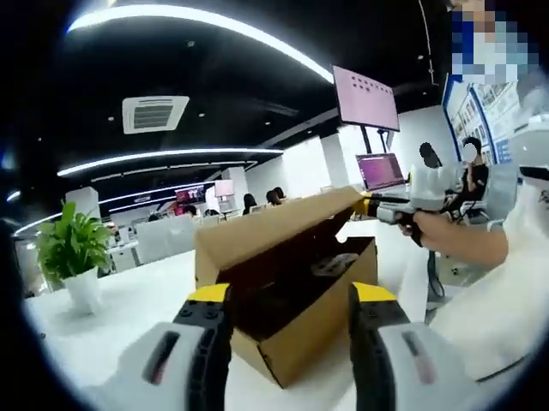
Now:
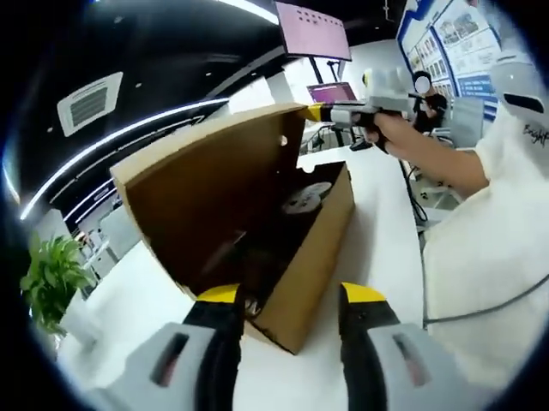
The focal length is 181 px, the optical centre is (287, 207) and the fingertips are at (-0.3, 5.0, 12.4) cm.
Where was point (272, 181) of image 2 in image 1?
[308, 245]
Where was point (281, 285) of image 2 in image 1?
[288, 329]
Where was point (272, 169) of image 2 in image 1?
[311, 234]
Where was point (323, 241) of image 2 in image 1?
[337, 302]
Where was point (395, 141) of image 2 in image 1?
[429, 234]
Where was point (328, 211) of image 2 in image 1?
[348, 279]
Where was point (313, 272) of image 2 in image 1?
[320, 325]
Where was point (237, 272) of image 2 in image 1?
[253, 312]
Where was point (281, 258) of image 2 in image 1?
[294, 308]
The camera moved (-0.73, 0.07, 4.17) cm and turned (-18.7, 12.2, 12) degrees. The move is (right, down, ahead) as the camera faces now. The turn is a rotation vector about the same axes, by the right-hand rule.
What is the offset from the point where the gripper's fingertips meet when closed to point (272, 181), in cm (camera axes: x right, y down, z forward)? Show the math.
Same point in image 1: (308, 245)
Lens distortion: small
Corrected for the turn = (308, 245) rotated by (18.7, -12.2, -12) degrees = (270, 184)
Disparity in y = 184 - 181 = 3 px, too small to triangulate
Depth by eye ≈ 33.6 cm
Right of the camera = (x - centre x) × depth / focal length = (272 - 287) × 33.6 / 181 = -2.8 cm
Down from the camera = (y - centre y) × depth / focal length = (181 - 207) × 33.6 / 181 = -4.8 cm
From the fingertips = (right, down, depth) - fingertips = (-2.8, -4.8, 33.6) - (-0.3, 5.0, 12.4) = (-2.5, -9.8, 21.2) cm
Would the fingertips close on that exact spot? no
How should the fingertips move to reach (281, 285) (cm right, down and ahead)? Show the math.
Same point in image 1: (288, 329)
Lens distortion: too large to triangulate
Depth by eye ≈ 12.7 cm
Right of the camera ≈ -0.4 cm
Down from the camera ≈ 5.9 cm
From the fingertips = (right, down, depth) - fingertips = (-0.4, 5.9, 12.7) - (-0.3, 5.0, 12.4) = (-0.1, 0.9, 0.3) cm
Would the fingertips close on that exact spot? yes
